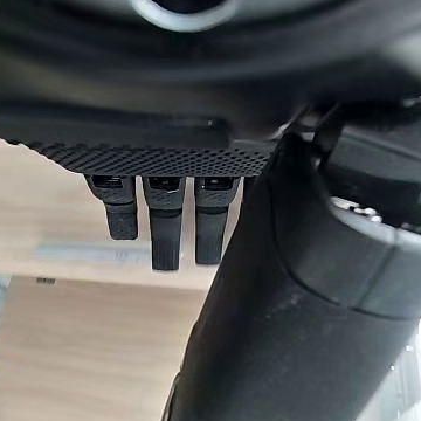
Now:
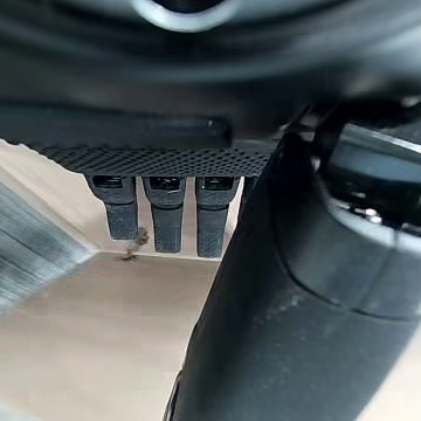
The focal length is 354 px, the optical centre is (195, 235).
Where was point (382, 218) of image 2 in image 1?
on the gripper
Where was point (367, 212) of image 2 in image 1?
on the gripper
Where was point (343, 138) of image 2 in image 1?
on the gripper
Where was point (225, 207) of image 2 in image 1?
on the gripper
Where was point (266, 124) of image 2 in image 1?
on the gripper
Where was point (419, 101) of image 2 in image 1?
on the gripper
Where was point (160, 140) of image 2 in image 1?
on the gripper
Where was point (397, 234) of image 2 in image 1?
on the gripper
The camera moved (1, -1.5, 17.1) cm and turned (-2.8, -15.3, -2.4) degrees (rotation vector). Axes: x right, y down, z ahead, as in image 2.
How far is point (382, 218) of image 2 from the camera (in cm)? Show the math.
In image 1: it moves with the camera, so can't triangulate
Depth ~ 5.7 cm
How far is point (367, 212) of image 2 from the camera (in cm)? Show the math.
In image 1: it moves with the camera, so can't triangulate
Depth ~ 5.6 cm
